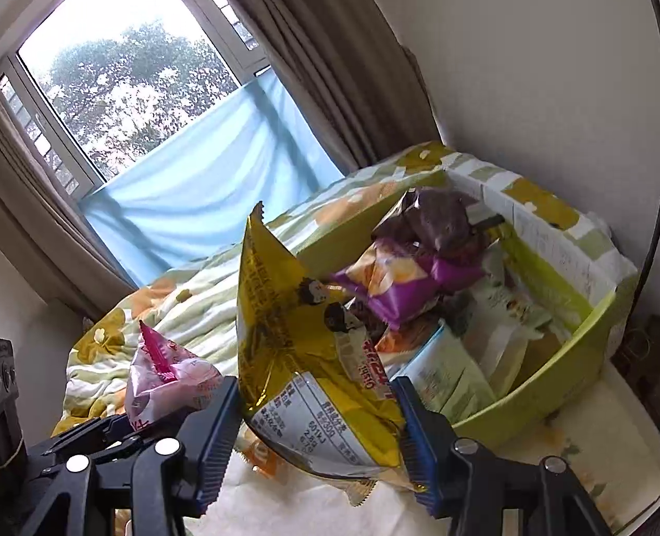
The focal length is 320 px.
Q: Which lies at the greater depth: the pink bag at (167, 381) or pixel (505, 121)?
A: pixel (505, 121)
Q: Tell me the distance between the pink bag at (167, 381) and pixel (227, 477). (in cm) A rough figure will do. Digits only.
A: 29
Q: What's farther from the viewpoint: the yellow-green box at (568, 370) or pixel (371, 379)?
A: yellow-green box at (568, 370)
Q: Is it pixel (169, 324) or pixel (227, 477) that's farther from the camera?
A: pixel (169, 324)
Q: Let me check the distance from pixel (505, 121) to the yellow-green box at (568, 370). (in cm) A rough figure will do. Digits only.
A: 97
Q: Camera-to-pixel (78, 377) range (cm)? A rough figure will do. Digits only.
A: 83
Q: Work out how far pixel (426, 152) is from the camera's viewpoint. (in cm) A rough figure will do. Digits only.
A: 113
